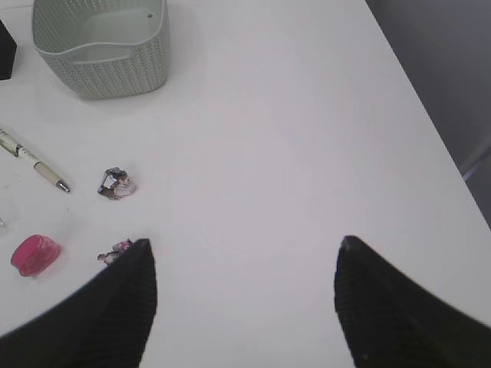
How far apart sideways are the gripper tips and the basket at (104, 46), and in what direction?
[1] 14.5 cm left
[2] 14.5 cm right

1

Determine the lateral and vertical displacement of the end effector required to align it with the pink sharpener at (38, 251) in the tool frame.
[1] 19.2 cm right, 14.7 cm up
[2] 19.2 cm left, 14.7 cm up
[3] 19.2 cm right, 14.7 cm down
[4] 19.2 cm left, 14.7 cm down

4

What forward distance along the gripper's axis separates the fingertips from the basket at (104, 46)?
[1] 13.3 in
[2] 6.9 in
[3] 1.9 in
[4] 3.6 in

1

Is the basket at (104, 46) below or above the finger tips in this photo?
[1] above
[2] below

1

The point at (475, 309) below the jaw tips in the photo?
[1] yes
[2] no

1

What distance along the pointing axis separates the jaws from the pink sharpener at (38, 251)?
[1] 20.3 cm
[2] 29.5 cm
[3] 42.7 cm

1

